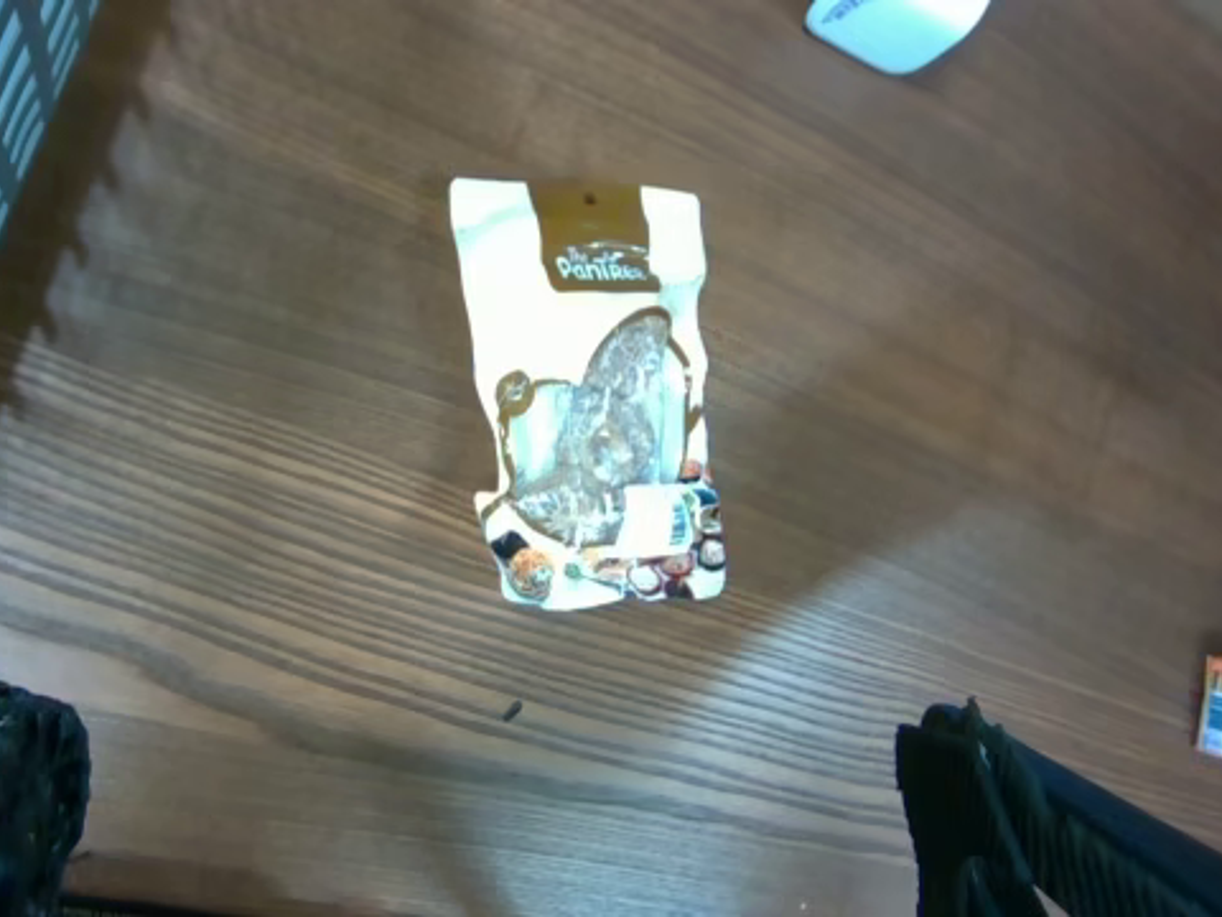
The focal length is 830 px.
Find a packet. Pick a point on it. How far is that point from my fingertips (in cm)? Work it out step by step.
Where the fingertips would meet: pixel (491, 753), depth ≈ 9.5 cm
Packet: pixel (579, 253), depth ≈ 42.8 cm
Forward = object depth - fingertip depth = 42.8 - 9.5 = 33.3 cm
Right of the fingertips ≈ 4.2 cm
Down from the fingertips ≈ -14.1 cm
Total distance = √(forward² + right² + down²) = √(33.3² + 4.2² + (-14.1)²) = 36.4 cm
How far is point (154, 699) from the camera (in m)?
0.386
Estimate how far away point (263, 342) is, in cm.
39.9
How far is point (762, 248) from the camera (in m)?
0.494
